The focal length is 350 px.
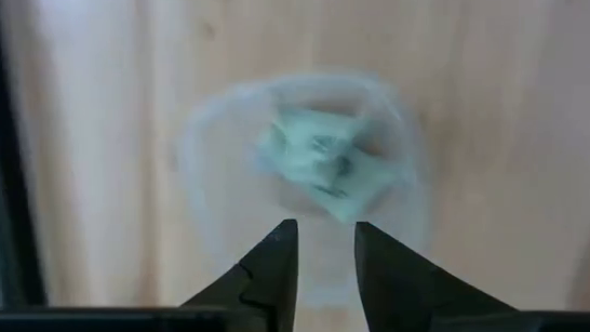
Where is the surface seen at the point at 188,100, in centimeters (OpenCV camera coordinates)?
(-6.2, -3.8, 20.6)

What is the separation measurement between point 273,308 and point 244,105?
150mm

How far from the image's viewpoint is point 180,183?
0.725ft

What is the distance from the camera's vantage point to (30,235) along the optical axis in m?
0.270

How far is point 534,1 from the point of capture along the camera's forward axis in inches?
5.88

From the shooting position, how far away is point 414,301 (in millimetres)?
63

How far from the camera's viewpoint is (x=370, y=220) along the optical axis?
0.192m

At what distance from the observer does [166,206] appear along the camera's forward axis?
22.8 cm

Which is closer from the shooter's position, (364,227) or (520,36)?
(364,227)

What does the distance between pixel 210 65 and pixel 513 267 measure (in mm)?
195

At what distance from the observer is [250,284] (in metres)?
0.065

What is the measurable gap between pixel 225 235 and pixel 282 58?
112 millimetres

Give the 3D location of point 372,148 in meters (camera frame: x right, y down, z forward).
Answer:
(0.040, -0.009, 0.182)

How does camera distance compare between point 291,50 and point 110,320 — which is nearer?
point 110,320

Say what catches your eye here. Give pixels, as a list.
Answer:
- small clear cup [302,176]

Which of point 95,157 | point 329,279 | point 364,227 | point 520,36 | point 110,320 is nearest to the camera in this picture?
point 110,320

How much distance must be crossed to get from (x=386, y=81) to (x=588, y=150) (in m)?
0.096

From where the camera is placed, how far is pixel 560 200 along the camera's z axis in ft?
0.537
